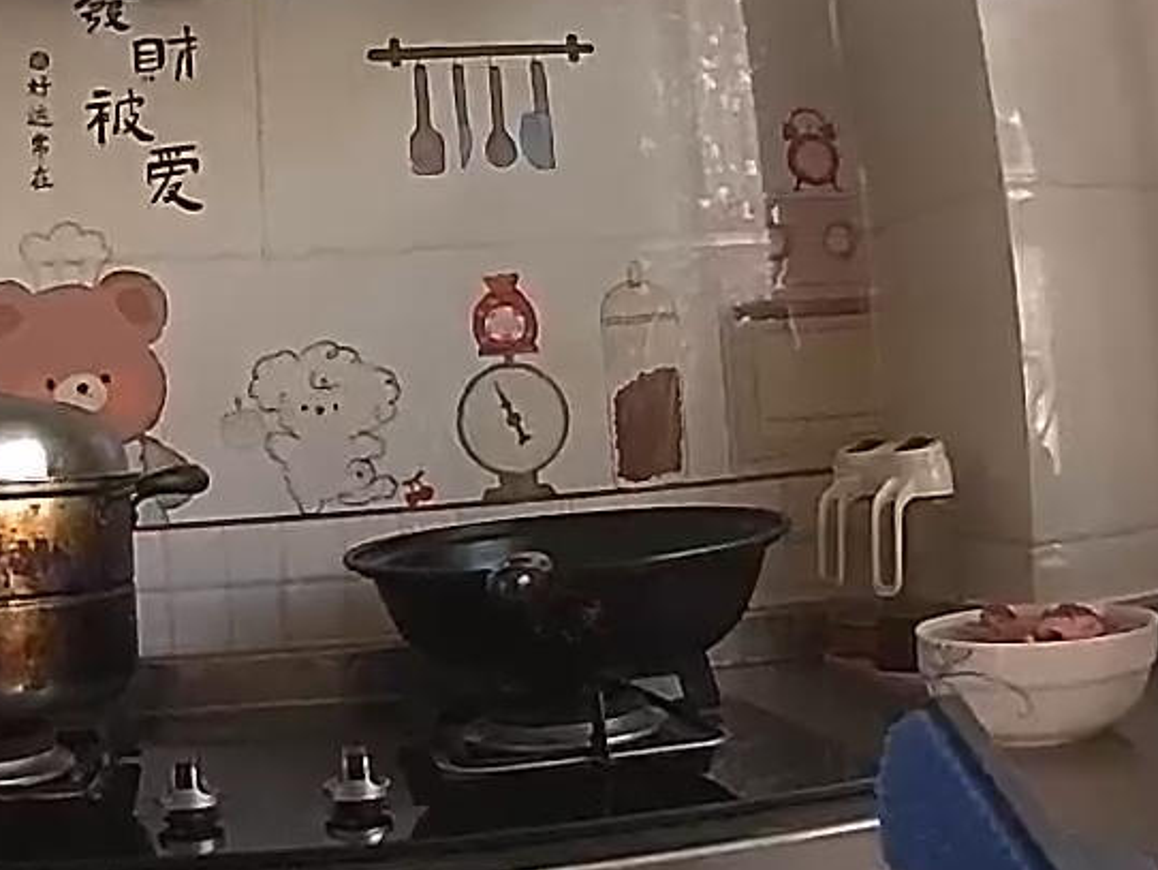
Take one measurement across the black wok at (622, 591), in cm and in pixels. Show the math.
Actual span ≈ 25.0 cm
Opposite edges: (391, 616), (757, 577)
Apparent span = √((757 - 391)² + (616 - 577)²) = 368 px
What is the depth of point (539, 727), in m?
0.870
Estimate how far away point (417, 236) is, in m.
1.212
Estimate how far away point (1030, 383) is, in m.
0.986
